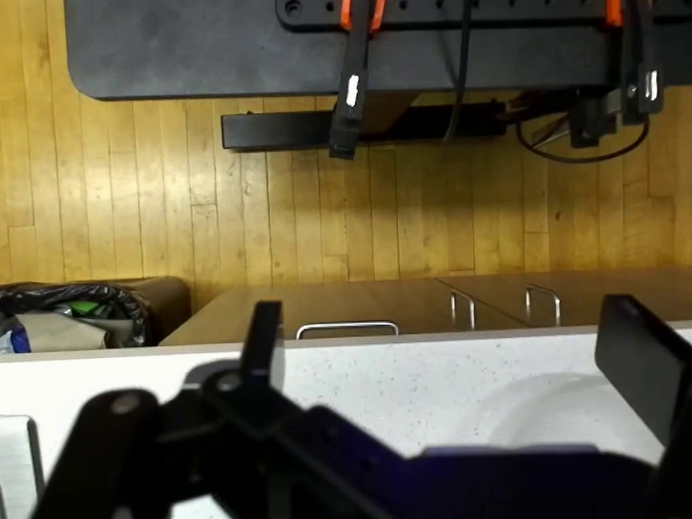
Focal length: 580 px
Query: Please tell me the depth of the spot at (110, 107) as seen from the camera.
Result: 131.1 centimetres
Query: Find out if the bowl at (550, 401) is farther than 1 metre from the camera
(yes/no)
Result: No
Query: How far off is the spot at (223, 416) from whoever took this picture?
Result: 10.4 centimetres
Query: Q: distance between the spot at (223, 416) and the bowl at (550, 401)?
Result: 43.6 centimetres
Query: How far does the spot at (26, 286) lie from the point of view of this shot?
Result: 84.4 centimetres
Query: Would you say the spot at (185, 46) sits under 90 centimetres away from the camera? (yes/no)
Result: Yes
